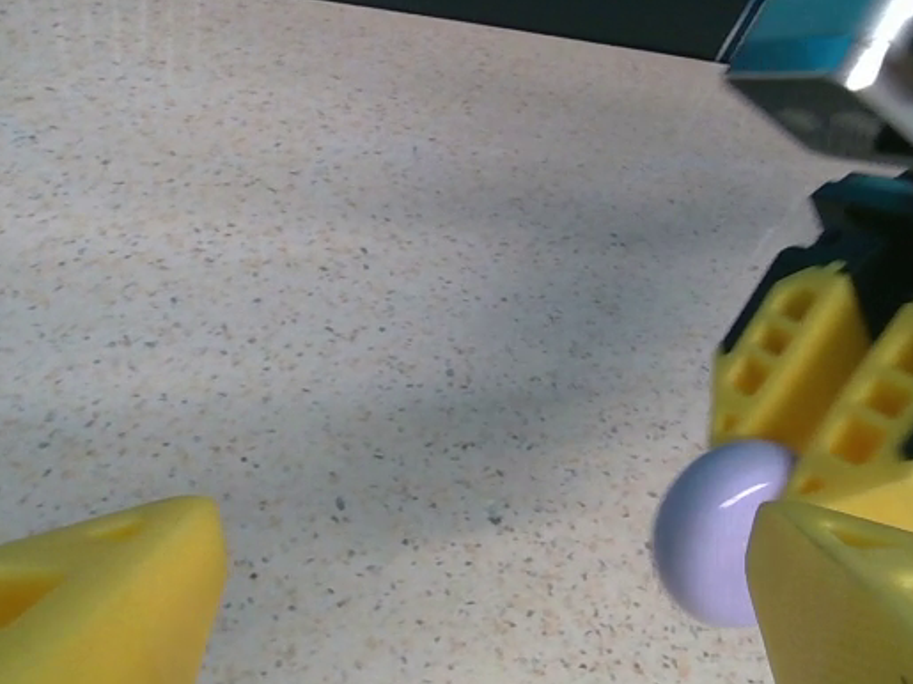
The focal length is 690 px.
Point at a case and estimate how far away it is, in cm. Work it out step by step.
Pixel: (715, 532)
Edge pixels: (693, 617), (736, 442)
Span in the image = √((736 − 693)² + (617 − 442)²) = 180 px
Actual span ≈ 4.4 cm
Distance from the camera = focal length × actual span / span in the image = 690 × 4.4 / 180 = 16.9 cm
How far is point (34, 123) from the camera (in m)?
0.354
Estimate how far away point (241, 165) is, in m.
0.382
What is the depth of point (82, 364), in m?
0.276
